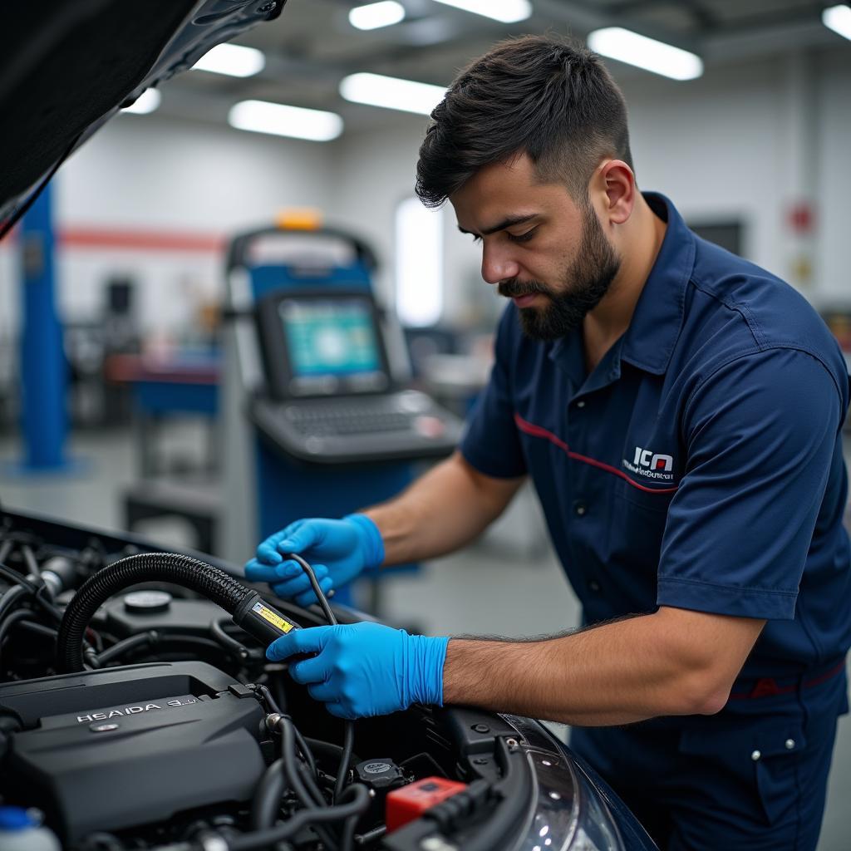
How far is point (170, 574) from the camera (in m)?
0.938
